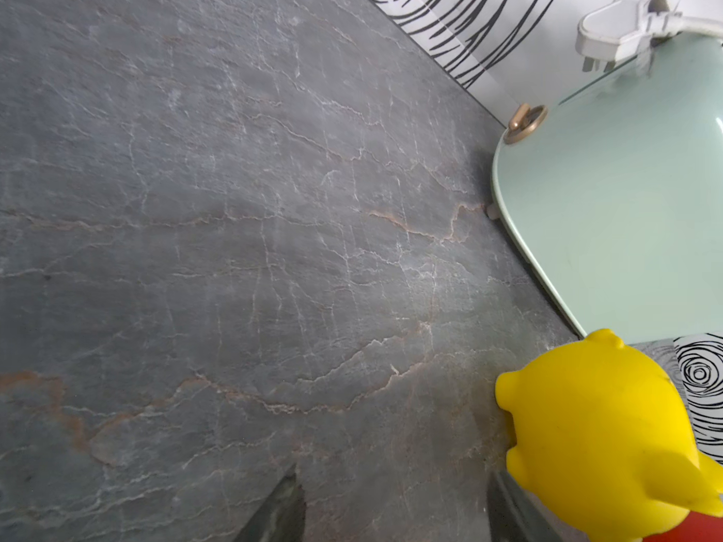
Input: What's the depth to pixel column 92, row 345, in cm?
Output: 12.6 cm.
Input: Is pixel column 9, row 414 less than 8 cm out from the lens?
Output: No.
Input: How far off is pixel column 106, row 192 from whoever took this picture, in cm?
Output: 14.2 cm.
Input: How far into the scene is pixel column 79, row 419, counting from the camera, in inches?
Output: 4.7 in.
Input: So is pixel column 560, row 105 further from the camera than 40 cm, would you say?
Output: No.
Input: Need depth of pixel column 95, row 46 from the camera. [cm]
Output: 15.5 cm.
